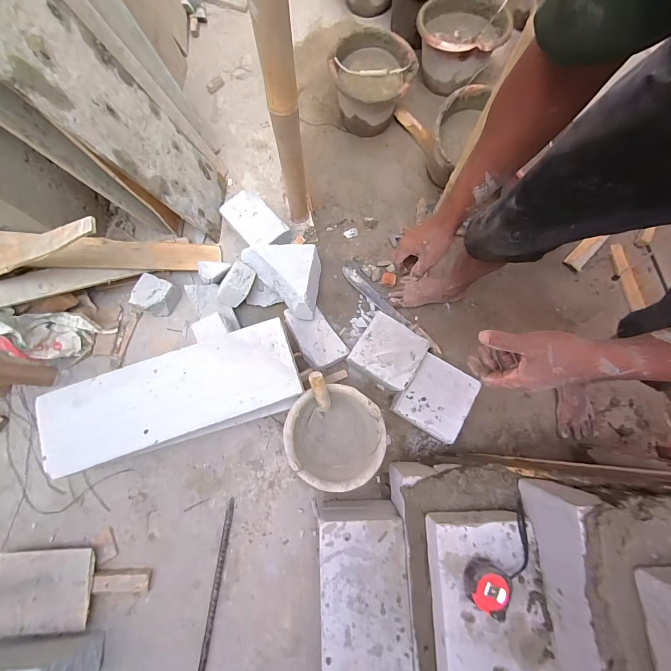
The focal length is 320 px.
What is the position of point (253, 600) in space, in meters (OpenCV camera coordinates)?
(-0.227, 0.737, 0.886)

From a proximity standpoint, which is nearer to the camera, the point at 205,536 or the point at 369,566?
the point at 369,566

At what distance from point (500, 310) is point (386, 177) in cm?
63.7

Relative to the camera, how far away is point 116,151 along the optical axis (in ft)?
2.460

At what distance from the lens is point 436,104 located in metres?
1.259

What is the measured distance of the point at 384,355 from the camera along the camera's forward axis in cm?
93.3

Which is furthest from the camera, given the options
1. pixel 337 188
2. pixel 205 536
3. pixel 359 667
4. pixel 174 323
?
pixel 337 188

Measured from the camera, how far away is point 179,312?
1.060 m

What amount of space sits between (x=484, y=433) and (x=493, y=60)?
138.8 centimetres

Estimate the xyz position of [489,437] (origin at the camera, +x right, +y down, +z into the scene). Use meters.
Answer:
(0.480, 0.318, 0.990)

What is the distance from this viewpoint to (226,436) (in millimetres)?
979

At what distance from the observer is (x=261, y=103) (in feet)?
4.086

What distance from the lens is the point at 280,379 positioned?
0.788m

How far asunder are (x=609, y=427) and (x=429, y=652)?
843 mm

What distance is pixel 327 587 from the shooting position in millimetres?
743

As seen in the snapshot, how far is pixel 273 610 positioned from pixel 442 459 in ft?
2.071

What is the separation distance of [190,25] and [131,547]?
194.8 centimetres

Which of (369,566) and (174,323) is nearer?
(369,566)

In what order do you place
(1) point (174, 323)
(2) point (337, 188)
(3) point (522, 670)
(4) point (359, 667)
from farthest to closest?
1. (2) point (337, 188)
2. (1) point (174, 323)
3. (4) point (359, 667)
4. (3) point (522, 670)

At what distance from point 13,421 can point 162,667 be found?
852 mm

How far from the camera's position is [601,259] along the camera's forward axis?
1.121 meters

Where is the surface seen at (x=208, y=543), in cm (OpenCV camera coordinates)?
(-36.5, 59.8, 91.8)

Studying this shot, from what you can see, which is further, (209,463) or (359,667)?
(209,463)
